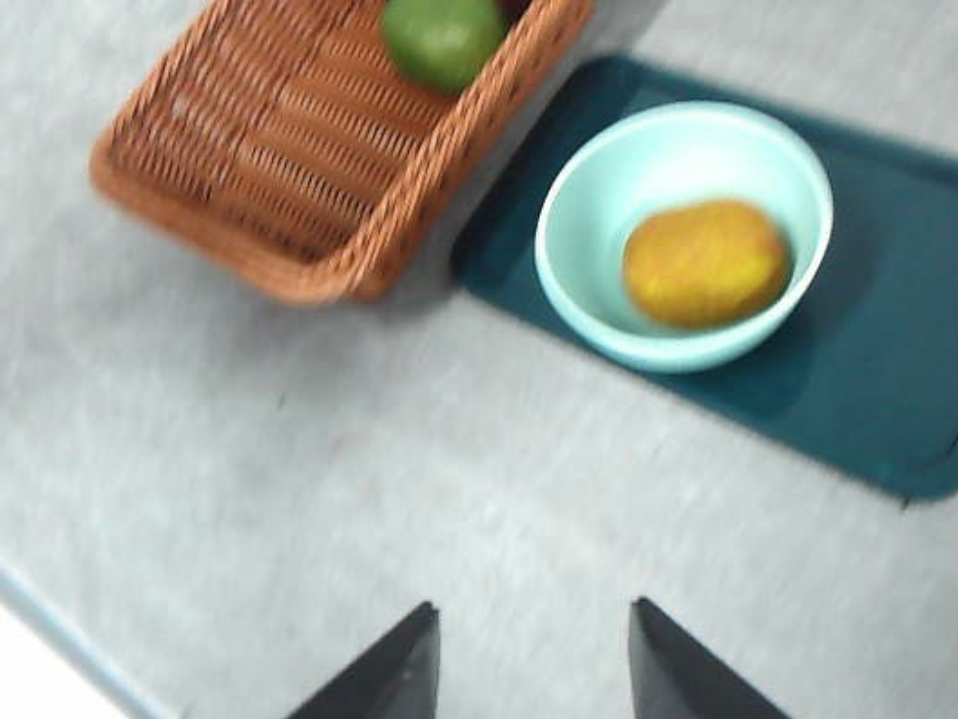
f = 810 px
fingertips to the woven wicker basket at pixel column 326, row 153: 411 mm
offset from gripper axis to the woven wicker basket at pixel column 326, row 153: left 116 mm, up 52 mm
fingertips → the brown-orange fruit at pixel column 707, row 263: 255 mm
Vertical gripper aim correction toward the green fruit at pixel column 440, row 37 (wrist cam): up
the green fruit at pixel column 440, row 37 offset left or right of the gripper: left 45 mm
